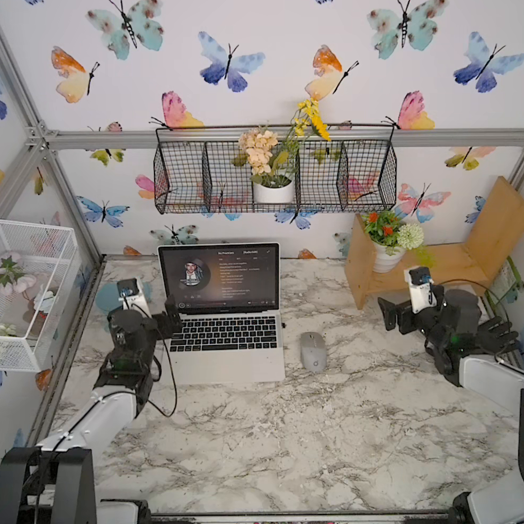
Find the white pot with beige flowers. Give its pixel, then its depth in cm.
(272, 177), 90.7 cm
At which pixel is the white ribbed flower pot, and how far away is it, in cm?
(384, 260), 105.0 cm
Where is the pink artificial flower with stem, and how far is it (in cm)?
(6, 272), 72.9 cm
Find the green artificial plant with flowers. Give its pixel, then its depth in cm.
(384, 229), 97.4 cm
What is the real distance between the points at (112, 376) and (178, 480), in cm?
30.2
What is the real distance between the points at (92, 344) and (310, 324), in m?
0.578
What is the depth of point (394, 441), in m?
0.882
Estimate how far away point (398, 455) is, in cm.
85.9
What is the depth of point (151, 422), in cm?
90.7
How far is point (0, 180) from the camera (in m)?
0.835
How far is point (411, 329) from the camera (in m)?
0.850
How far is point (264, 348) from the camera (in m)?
1.019
